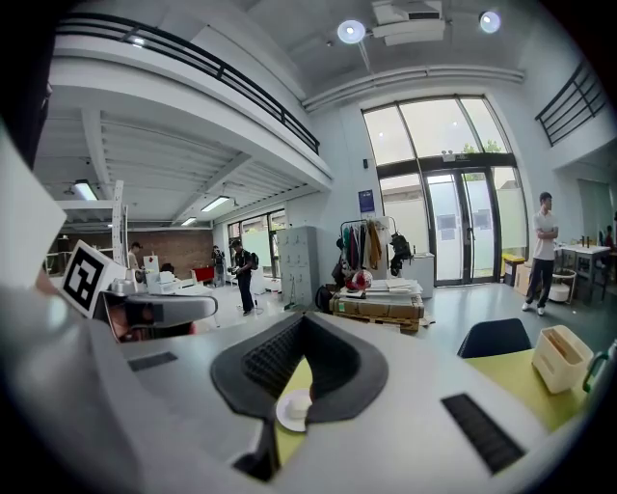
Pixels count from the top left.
**How far do you reckon the spot at pixel [255, 217] is from the spot at pixel [322, 107] in feet?**
13.3 ft.

**Looking at this photo, would you say the spot at pixel [199, 149] is nearer to the camera than the spot at pixel [437, 201]? Write 1 for yes and 0 for no.**
1

**Estimate the camera's range to the spot at pixel [255, 217]. I need it in feet.**
16.5 ft.

**Is the spot at pixel [322, 107] farther from the camera than the spot at pixel [367, 229], or is it the other way around?**
The spot at pixel [322, 107].

**What's the camera depth reading for the spot at pixel [432, 260] in feet?**
6.9 ft.

**How far into the scene is the spot at pixel [341, 299], counting from the camera in feet?**
6.7 ft.

**Calculate the distance from the spot at pixel [367, 229] to the spot at pixel [341, 299]. I need it in feet.**
4.3 ft.

